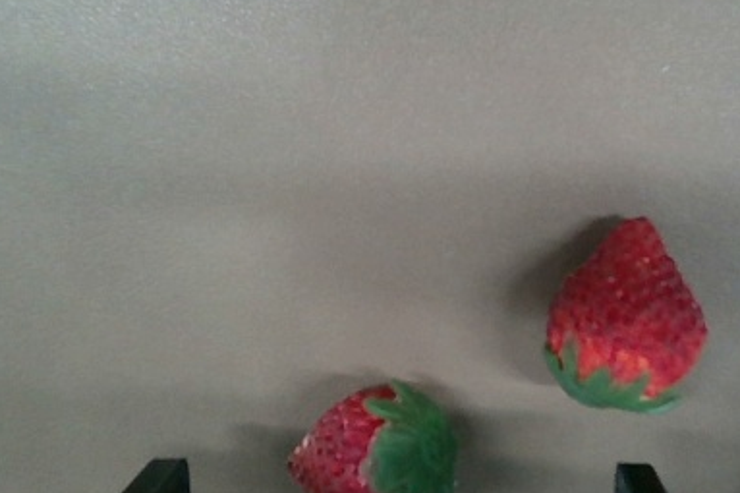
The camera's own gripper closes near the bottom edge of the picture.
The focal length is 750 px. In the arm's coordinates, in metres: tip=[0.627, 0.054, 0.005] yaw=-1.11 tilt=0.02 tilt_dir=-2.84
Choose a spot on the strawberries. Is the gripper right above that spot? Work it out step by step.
Strawberries: pixel (625, 318)
Going straight down, the gripper lands at: (409, 482)
Offset right in the image ≈ 0.043 m
Offset up in the image ≈ 0.041 m
Image right, in the arm's axes = (cos(yaw), sin(yaw)) = (cos(-1.11), sin(-1.11)) = (0.445, -0.896)
Image up, in the arm's axes = (-sin(yaw), cos(yaw)) = (0.896, 0.445)
Move = offset right · image right + offset up · image up = 0.043 · (0.445, -0.896) + 0.041 · (0.896, 0.445) = (0.056, -0.020) m
New position = tip + move = (0.627, 0.054) + (0.056, -0.020) = (0.683, 0.034) m
Distance to move = √(0.056² + (-0.020)²) = 0.059 m
Lined up (within 0.02 m)? 0.059 ≥ 0.02, so no
